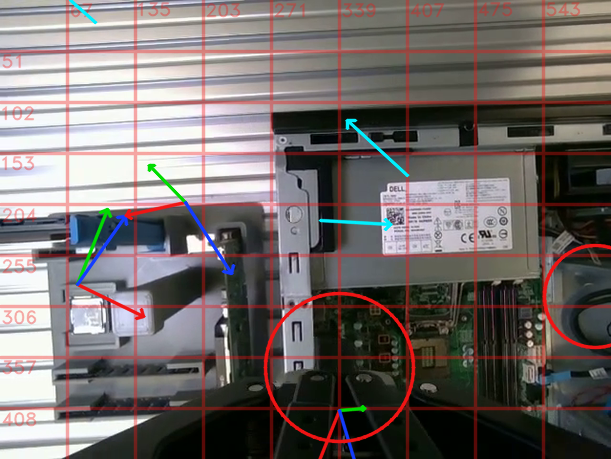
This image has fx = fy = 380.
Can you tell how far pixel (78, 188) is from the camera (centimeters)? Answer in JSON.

{"answer_cm": 37.9}

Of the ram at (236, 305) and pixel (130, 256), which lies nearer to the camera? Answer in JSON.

{"answer": "ram at (236, 305)"}

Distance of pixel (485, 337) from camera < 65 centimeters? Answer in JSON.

{"answer": true}

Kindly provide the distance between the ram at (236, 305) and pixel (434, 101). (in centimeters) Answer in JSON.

{"answer_cm": 27.1}

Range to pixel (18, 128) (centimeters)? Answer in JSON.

{"answer_cm": 37.9}

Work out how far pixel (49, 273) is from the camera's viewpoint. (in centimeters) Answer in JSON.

{"answer_cm": 37.2}

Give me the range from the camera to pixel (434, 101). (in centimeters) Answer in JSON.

{"answer_cm": 37.0}

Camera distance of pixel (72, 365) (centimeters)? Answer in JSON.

{"answer_cm": 35.8}

